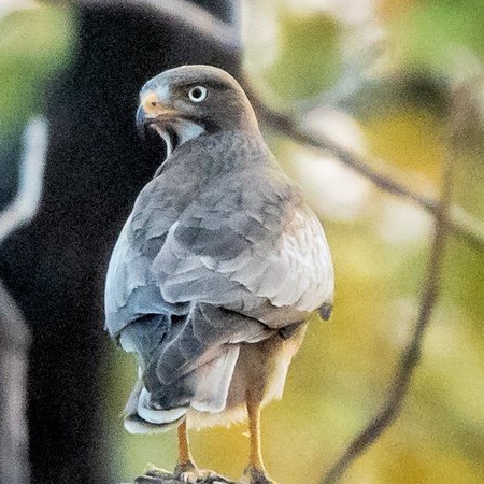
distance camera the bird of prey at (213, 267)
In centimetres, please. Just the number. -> 138.2
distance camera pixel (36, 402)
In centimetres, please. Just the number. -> 167.4
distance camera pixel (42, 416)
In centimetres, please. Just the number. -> 166.7
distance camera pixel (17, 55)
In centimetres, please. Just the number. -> 182.1
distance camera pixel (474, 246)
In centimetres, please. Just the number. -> 181.0
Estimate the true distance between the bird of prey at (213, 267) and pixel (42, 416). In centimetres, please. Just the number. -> 34.9
